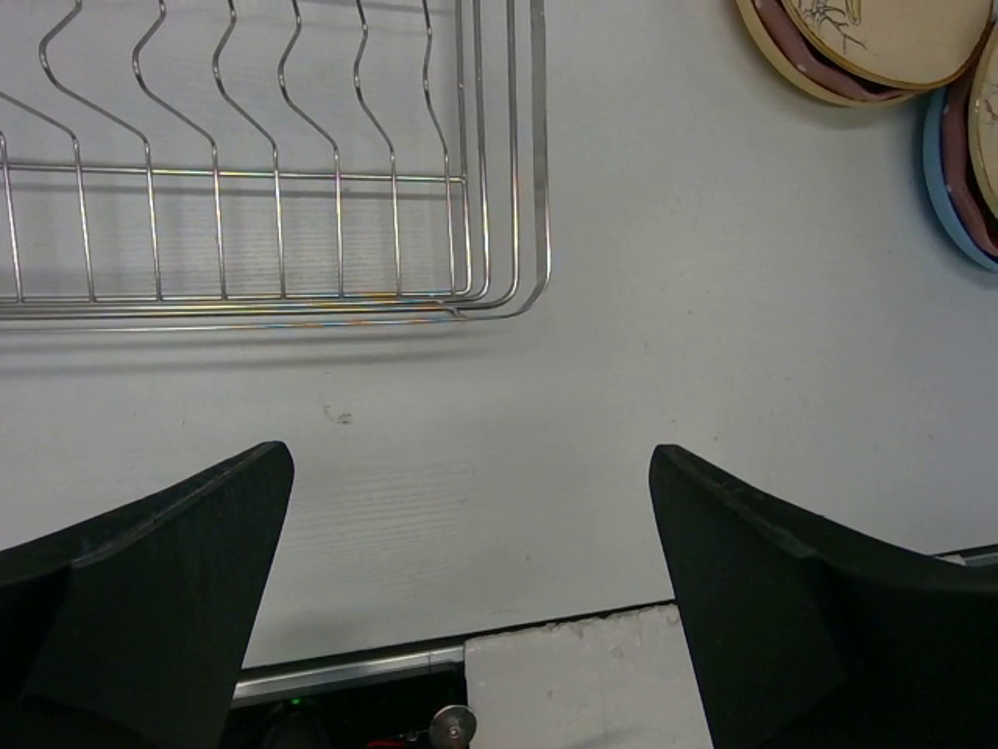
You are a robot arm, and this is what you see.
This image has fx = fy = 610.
Q1. Suppose the tan plate at (916, 46) and a cup placed at the exact middle of the image trade positions. Which way does the cup travel, left or right?
A1. right

Q2. Moving the dish rack at (220, 163) the greatest distance sideways to touch a side border, which border, left or right, would it touch?
A2. right

Q3. Suppose the planner mirrors the frame horizontally. Which side, left or right, holds the dish rack at (220, 163)?
A3. right

Q4. Which side of the tan plate at (916, 46) would you tap to send it away from the middle of the picture, left or right?
A4. left

